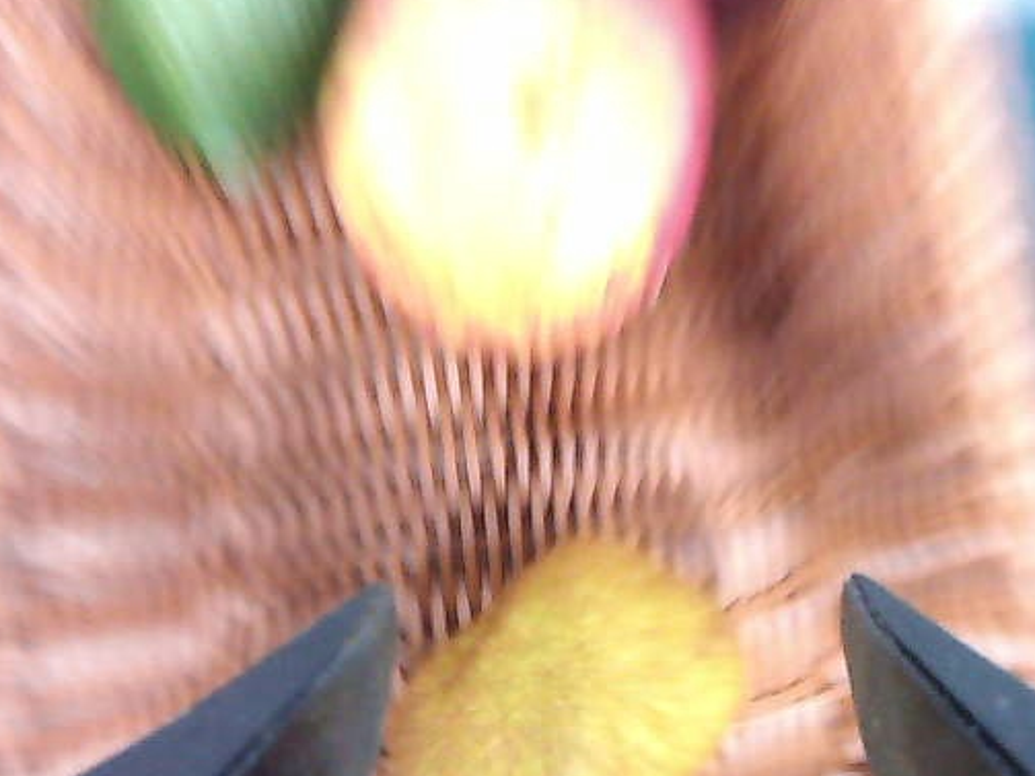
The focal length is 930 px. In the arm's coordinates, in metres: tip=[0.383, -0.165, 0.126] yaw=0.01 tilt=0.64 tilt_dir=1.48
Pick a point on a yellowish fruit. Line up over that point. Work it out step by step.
Yellowish fruit: pixel (568, 713)
Where the gripper would land: (609, 618)
Offset right in the image ≈ -0.007 m
Offset up in the image ≈ -0.016 m
Image right, in the arm's axes = (cos(yaw), sin(yaw)) = (cos(0.01), sin(0.01)) = (1.000, 0.010)
Image up, in the arm's axes = (-sin(yaw), cos(yaw)) = (-0.010, 1.000)
Move = offset right × image right + offset up × image up = -0.007 × (1.000, 0.010) + (-0.016) × (-0.010, 1.000) = (-0.007, -0.016) m
New position = tip + move = (0.383, -0.165) + (-0.007, -0.016) = (0.376, -0.181) m
Length of the move = √((-0.007)² + (-0.016)²) = 0.017 m
Lined up before moving (within 0.02 m)? 0.017 < 0.02, so yes
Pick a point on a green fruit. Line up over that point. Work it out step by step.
Green fruit: pixel (219, 1)
Where the gripper would land: (609, 618)
Offset right in the image ≈ -0.074 m
Offset up in the image ≈ 0.114 m
Image right, in the arm's axes = (cos(yaw), sin(yaw)) = (cos(0.01), sin(0.01)) = (1.000, 0.010)
Image up, in the arm's axes = (-sin(yaw), cos(yaw)) = (-0.010, 1.000)
Move = offset right × image right + offset up × image up = -0.074 × (1.000, 0.010) + 0.114 × (-0.010, 1.000) = (-0.075, 0.113) m
New position = tip + move = (0.383, -0.165) + (-0.075, 0.113) = (0.308, -0.052) m
Length of the move = √((-0.075)² + 0.113²) = 0.136 m
Lined up before moving (within 0.02 m)? 0.136 ≥ 0.02, so no
